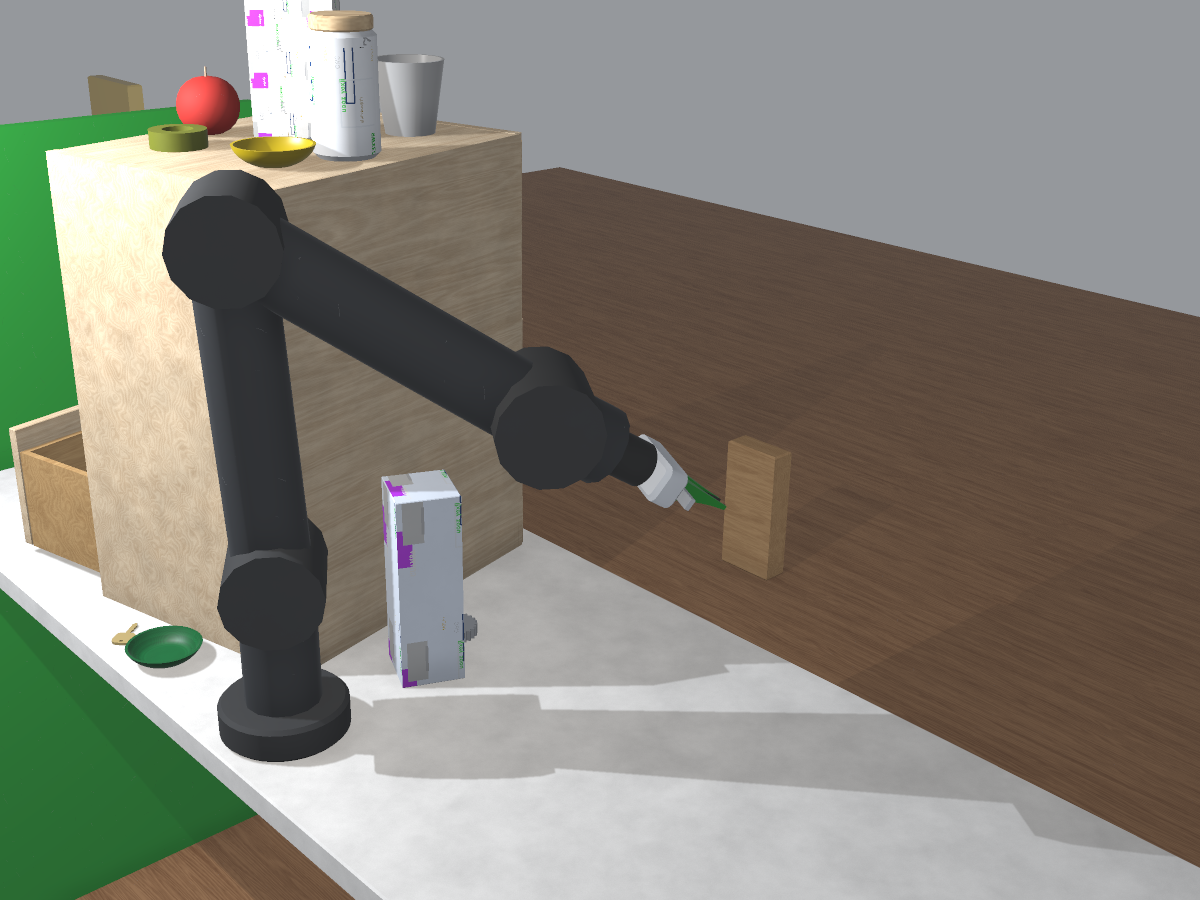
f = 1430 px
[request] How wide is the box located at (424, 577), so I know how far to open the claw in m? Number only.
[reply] 0.08
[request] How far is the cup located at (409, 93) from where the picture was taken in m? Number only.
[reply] 1.55
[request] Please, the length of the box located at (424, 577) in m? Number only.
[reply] 0.22
